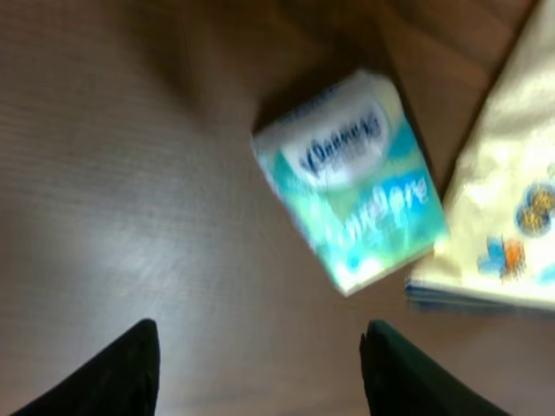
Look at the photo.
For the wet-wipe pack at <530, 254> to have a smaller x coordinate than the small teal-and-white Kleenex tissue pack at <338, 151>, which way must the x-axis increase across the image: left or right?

left

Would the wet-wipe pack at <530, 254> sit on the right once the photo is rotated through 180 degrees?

no

